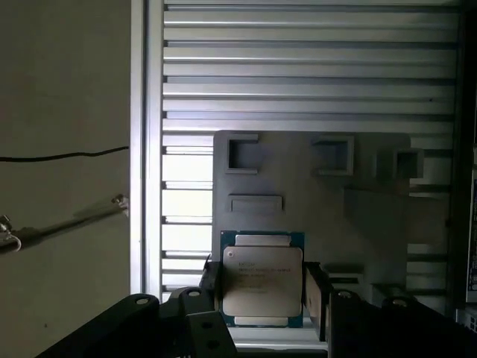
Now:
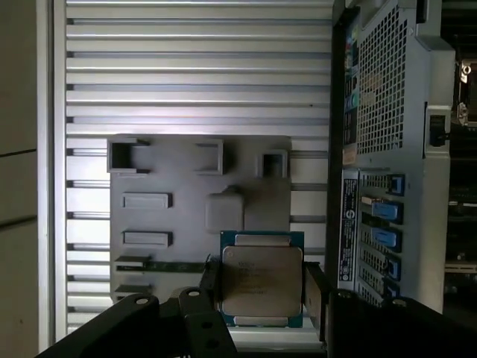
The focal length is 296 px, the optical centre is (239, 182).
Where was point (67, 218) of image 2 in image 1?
[162, 222]
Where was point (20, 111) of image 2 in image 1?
[45, 110]
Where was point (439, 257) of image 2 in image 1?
out of view
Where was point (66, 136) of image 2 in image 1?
[162, 132]
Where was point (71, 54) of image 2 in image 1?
[168, 42]
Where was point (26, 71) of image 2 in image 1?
[51, 69]
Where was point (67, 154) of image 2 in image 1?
[163, 153]
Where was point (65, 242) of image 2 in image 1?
[160, 248]
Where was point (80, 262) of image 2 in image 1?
[176, 271]
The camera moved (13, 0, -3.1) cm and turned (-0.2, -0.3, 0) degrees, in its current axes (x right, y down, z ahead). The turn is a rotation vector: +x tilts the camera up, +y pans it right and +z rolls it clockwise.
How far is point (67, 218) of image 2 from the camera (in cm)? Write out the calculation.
Match in image 1: (162, 222)
Lens distortion: small
Corrected for the turn = (162, 222) rotated by (0.2, 0.3, 0) degrees = (164, 221)
Disparity in x = 164 - 67 = 97 px
Pixels from centre = 164 - 239 = -75 px
Depth = (focal length · move right - pixels from centre · move ahead) / disparity = (296 · 13 - (-75) · (-3.1)) / 97 = (3848 - 232.5) / 97 = 3615.5 / 97 = 37.3 cm
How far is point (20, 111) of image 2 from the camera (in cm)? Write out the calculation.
Match in image 1: (45, 110)
Lens distortion: small
Corrected for the turn = (45, 110) rotated by (0.2, 0.3, 0) degrees = (47, 109)
Disparity in x = 47 - 20 = 27 px
Pixels from centre = 47 - 239 = -192 px
Depth = (focal length · move right - pixels from centre · move ahead) / disparity = (296 · 13 - (-192) · (-3.1)) / 27 = (3848 - 595.2) / 27 = 3252.8 / 27 = 120.5 cm
